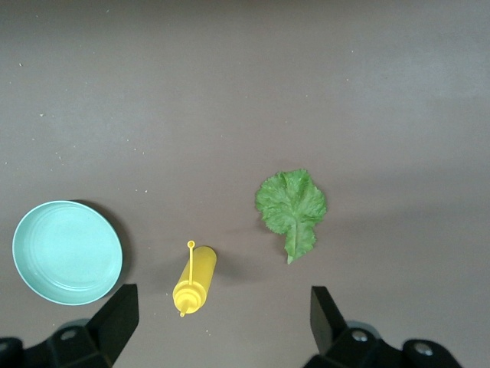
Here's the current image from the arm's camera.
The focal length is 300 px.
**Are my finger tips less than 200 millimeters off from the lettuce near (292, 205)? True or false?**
false

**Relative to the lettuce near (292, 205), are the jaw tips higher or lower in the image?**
lower

